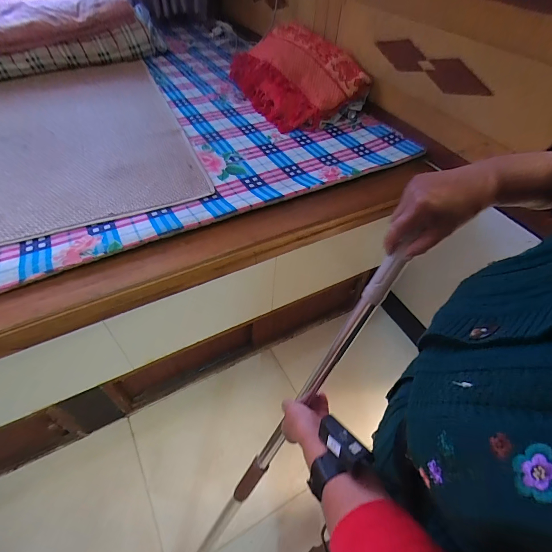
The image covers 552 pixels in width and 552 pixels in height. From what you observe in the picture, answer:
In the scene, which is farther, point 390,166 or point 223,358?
point 223,358

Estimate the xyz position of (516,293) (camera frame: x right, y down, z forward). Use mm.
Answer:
(189, 14, 252)

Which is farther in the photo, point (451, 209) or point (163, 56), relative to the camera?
point (163, 56)

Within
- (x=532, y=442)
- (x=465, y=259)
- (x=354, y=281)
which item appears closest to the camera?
(x=532, y=442)

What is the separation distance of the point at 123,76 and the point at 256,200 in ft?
3.349

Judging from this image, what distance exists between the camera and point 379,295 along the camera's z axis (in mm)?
436

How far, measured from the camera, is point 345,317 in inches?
57.63

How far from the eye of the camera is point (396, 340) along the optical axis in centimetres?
140.0

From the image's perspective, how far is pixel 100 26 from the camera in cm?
130.7

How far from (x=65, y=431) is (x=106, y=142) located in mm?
944

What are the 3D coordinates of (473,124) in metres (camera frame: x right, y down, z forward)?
(0.621, -0.475, 1.006)

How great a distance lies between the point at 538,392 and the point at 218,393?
3.876ft

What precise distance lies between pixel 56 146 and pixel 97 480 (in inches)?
41.20

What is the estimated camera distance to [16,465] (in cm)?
104.8

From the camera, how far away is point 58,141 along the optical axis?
3.297 ft

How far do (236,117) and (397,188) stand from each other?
0.614 metres

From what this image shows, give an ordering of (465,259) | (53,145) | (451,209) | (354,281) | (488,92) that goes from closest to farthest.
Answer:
(451,209)
(488,92)
(53,145)
(465,259)
(354,281)

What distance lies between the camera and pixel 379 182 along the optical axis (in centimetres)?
96.1

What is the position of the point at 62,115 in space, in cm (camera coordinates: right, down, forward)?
(-75.5, -56.7, 113.2)

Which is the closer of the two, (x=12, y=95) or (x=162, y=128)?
(x=162, y=128)

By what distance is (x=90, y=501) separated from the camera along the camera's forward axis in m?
0.971

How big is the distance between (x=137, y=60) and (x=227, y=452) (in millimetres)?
1660

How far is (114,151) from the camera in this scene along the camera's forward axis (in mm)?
990
